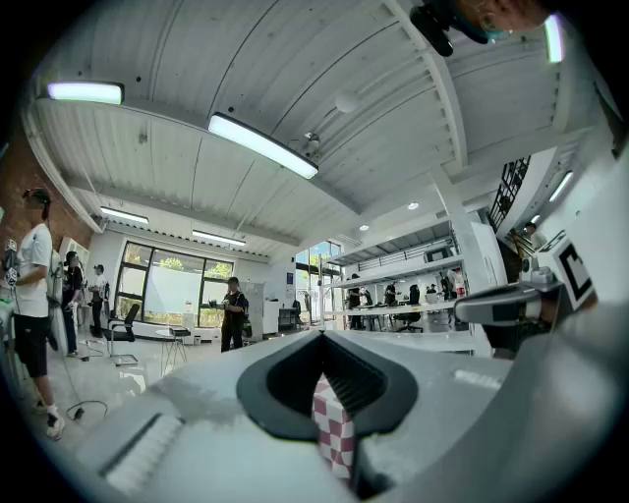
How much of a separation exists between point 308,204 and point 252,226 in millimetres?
1404

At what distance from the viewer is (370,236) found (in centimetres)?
800.3

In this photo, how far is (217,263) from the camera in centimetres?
415.6

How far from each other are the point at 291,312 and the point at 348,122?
5.295 metres

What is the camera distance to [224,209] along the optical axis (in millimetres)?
2472

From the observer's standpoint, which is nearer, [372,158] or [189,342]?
[372,158]

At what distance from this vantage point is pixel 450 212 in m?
1.444

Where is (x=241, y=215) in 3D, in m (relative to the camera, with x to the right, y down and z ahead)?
(-1.505, -0.789, 2.704)

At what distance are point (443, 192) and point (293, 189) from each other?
2.132m

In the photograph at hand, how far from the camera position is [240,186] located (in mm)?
1977

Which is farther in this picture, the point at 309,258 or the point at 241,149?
the point at 309,258

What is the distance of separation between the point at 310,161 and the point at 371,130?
76.3cm

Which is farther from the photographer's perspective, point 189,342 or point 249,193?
point 189,342

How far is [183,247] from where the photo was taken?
3383 millimetres

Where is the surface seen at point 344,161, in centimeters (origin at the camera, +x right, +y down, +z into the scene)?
(34.7, -119.8, 169.3)

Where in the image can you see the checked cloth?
(334, 427)

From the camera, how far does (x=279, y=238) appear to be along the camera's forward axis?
3.511m

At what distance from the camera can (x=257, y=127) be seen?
1.198 meters
